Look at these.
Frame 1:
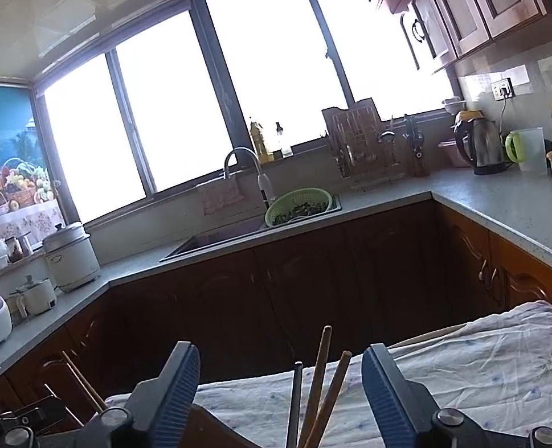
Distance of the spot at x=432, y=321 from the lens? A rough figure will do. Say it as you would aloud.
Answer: One hundred thirty centimetres
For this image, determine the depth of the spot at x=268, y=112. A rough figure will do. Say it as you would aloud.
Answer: One hundred ninety-seven centimetres
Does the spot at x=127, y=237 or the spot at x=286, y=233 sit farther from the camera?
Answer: The spot at x=127, y=237
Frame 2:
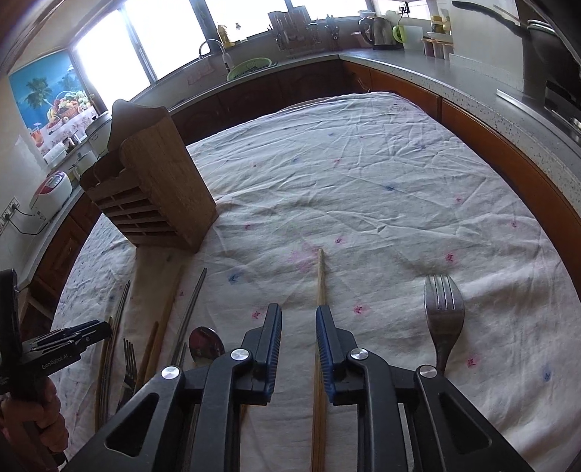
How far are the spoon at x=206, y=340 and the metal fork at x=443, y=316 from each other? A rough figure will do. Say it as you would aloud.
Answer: Sixteen centimetres
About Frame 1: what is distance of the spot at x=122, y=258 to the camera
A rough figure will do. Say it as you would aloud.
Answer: Two hundred one centimetres
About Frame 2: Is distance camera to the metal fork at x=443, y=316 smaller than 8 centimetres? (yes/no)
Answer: No
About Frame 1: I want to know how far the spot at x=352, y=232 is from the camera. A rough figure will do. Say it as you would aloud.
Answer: One hundred twenty-nine centimetres
